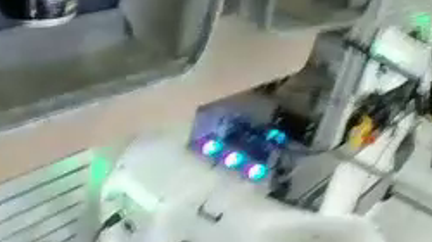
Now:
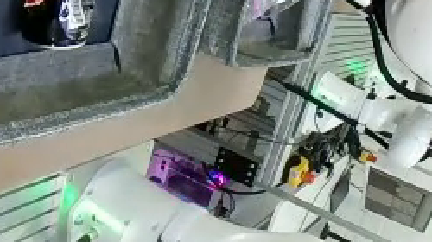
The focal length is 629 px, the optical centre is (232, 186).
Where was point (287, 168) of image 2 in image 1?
[348, 128]
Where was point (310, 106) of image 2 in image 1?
[371, 63]
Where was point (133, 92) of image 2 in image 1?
[143, 68]
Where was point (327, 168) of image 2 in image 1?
[391, 127]
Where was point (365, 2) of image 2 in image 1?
out of view
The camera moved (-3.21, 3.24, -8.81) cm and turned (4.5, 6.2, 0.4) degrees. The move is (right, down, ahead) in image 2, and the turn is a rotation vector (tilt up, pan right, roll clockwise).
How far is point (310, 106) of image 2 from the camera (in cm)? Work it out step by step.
In image 1: (371, 63)
Lens distortion: too large to triangulate
Depth ≈ 197.1 cm
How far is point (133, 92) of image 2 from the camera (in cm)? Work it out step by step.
In image 1: (143, 68)
Lens distortion: small
Without the rotation = (143, 68) rotated by (-4.5, -6.2, -0.4) degrees = (73, 117)
Shift in x = 73 - 133 = -60 px
Pixels from centre = 73 - 232 = -159 px
Depth = (focal length · move right - pixels from centre · move ahead) / shift = (629 · (-3.21) - (-159) · (-8.81)) / (-60) = (-2019.09 - 1400.79) / (-60) = -3419.88 / (-60) = 57.0 cm
